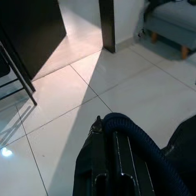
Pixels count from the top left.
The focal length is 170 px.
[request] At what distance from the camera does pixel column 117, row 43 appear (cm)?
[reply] The depth is 142.4 cm.
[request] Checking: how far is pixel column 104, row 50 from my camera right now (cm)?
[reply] Its depth is about 147.7 cm.
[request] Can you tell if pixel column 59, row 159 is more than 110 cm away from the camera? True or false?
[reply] false
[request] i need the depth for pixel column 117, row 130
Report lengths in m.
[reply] Around 0.080 m.
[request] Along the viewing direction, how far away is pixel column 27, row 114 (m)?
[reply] 1.093 m or so.
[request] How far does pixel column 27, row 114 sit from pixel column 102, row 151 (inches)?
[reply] Approximately 44.5 in.
